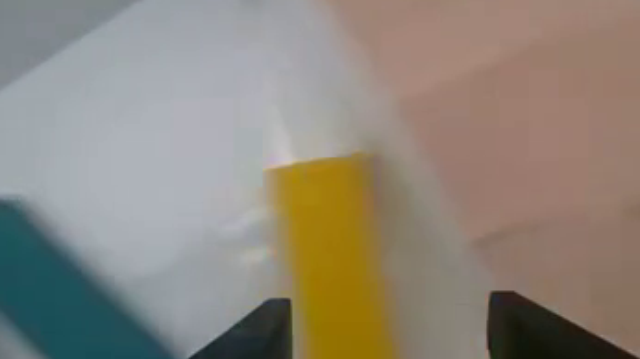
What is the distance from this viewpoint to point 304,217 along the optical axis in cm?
16.5

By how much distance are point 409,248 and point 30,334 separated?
4.53 inches

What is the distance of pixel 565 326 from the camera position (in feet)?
0.287

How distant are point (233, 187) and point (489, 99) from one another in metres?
0.084

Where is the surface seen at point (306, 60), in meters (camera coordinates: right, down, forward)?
(-0.004, -0.037, 0.192)

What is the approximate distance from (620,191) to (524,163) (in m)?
0.031

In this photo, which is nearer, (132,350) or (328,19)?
(132,350)

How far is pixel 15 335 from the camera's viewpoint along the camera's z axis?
7.20 inches

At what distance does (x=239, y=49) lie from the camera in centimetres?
19.3

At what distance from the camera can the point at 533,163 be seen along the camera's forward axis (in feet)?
0.612

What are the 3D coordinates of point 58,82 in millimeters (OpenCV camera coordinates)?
(-83, -30, 193)

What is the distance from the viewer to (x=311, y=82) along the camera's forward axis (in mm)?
191

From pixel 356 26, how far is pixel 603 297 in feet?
0.374

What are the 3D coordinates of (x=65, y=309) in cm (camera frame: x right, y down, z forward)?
(-7.4, 3.8, 17.2)

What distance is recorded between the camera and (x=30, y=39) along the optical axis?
0.593 feet

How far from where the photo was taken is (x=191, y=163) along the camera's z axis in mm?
189

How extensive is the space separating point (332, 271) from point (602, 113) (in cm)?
9.9

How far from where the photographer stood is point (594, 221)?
18.4 centimetres

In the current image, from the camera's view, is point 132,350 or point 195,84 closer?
point 132,350

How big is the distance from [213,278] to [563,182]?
4.43 inches
